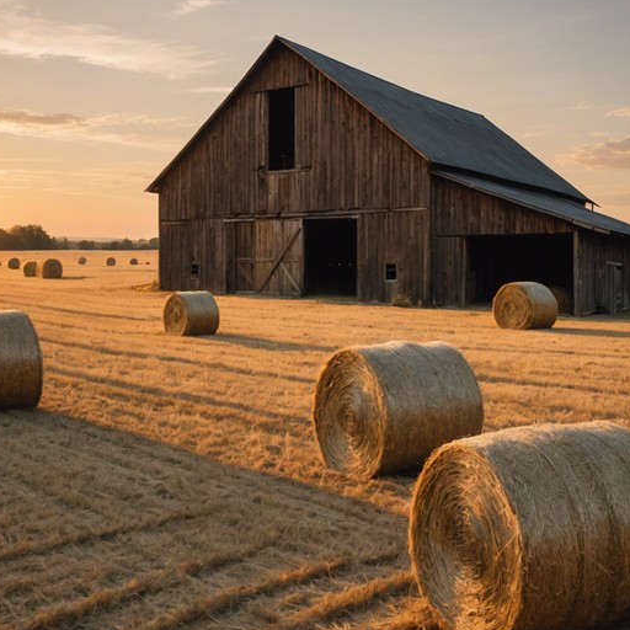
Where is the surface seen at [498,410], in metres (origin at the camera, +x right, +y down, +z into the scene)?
(2.25, 1.16, 9.17)

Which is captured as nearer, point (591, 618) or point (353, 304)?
point (591, 618)

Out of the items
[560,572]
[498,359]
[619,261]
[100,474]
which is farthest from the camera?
[619,261]

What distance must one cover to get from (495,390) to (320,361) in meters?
3.62

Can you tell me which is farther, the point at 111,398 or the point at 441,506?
the point at 111,398

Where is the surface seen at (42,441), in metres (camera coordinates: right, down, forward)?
(-2.91, 1.34, 8.07)

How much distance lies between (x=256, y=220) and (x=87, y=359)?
658 inches

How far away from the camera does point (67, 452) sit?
7639 mm

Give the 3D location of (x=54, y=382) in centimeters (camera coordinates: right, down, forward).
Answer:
(-394, 100, 1138)

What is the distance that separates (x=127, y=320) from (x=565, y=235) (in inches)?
731

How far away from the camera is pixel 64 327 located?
18290mm

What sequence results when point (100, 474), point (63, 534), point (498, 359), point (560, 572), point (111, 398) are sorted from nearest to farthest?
1. point (560, 572)
2. point (63, 534)
3. point (100, 474)
4. point (111, 398)
5. point (498, 359)

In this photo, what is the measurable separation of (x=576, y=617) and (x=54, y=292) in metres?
30.2

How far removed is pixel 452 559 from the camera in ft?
14.7

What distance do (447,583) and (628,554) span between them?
1.01 m

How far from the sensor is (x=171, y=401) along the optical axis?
9859 mm

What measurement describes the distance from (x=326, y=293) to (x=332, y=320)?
11.2 meters

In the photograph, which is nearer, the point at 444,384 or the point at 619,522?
the point at 619,522

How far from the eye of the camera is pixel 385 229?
1025 inches

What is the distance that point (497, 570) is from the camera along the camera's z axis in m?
4.12

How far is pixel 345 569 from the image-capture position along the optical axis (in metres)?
5.02

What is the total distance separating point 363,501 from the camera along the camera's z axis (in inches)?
251

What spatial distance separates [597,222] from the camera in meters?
25.8
